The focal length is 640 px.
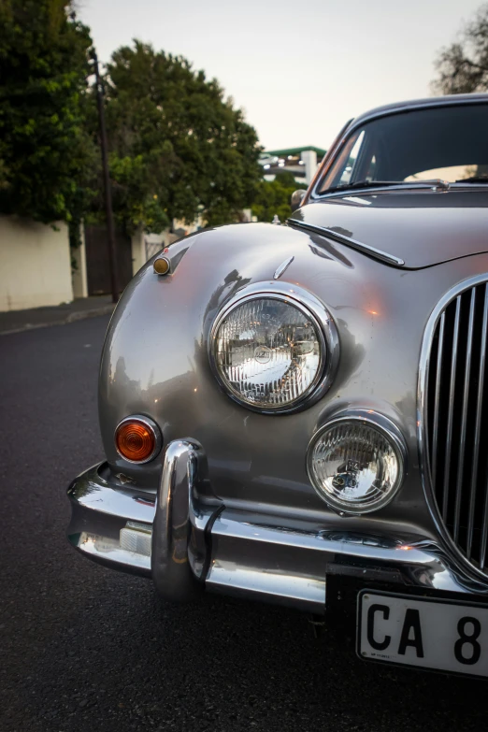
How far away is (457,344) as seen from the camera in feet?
4.57

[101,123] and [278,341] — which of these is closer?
[278,341]

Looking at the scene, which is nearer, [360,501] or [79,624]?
[360,501]

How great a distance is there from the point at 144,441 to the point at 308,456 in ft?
1.42

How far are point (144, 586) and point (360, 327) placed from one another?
1307 millimetres

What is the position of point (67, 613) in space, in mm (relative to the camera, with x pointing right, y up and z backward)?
(-568, -798, -2072)

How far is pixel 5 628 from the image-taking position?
1.99 meters

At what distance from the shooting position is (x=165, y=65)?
30.0 meters

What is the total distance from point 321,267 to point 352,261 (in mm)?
90

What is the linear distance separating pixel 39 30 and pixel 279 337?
1290 cm

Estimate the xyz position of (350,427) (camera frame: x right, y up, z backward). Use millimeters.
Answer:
(231, -134, -1399)

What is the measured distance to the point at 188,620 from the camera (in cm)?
202

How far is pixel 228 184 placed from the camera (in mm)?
29891

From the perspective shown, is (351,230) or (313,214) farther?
(313,214)

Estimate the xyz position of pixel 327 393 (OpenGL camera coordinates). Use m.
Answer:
(0.19, -0.06, -1.48)

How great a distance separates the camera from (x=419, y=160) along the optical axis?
106 inches

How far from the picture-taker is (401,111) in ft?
9.27

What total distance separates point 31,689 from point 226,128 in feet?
101

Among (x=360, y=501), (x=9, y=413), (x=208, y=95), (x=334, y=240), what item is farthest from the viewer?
(x=208, y=95)

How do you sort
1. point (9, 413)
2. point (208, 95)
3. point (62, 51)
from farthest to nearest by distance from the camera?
point (208, 95), point (62, 51), point (9, 413)

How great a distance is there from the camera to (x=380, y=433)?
1.38 metres

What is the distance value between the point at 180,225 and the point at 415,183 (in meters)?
38.1

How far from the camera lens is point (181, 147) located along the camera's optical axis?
2764cm
